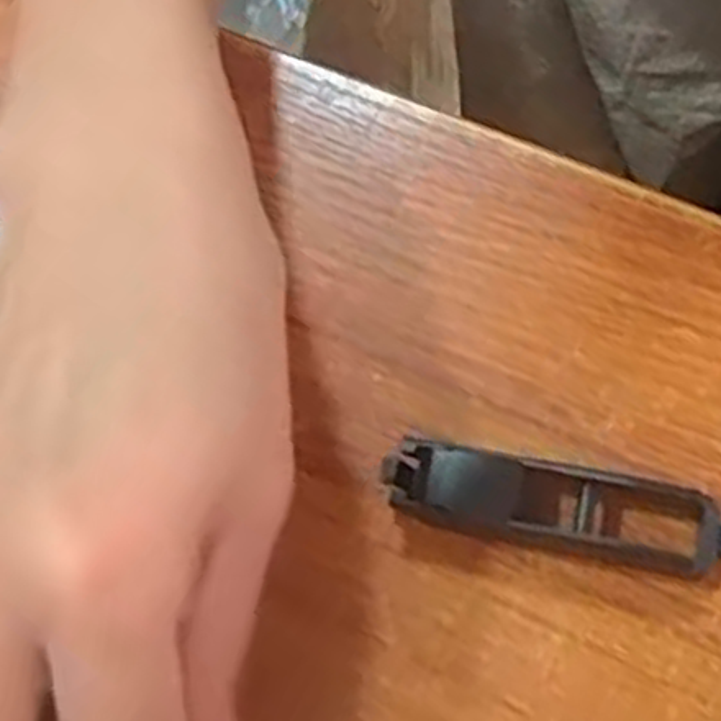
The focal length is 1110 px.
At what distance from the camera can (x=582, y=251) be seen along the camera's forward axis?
0.873ft

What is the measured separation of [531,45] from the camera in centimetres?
44.2

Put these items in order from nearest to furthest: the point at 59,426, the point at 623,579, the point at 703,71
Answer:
the point at 59,426 → the point at 623,579 → the point at 703,71

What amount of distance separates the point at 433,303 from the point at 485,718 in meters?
0.090

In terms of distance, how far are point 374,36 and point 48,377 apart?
21.8 cm

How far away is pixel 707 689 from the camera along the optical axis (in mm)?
243

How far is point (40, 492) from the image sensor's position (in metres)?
0.170

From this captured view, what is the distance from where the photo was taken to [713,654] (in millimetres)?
244

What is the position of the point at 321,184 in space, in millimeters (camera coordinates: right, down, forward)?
(-10, -45, 280)

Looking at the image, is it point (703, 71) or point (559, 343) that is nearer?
point (559, 343)

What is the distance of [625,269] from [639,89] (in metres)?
0.184

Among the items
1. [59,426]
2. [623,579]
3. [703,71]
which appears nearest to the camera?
[59,426]

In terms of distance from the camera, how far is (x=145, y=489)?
173 mm

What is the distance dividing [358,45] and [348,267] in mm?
125

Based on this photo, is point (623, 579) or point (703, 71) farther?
point (703, 71)

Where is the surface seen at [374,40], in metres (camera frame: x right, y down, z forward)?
(0.005, -0.109, 0.365)

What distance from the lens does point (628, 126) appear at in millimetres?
443

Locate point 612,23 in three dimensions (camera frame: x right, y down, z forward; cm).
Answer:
(9.4, -12.5, 39.5)

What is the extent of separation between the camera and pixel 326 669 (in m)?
0.253

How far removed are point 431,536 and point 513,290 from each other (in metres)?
0.060

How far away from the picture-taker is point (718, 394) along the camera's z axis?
25.5 cm

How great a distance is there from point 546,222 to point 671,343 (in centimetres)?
4.2
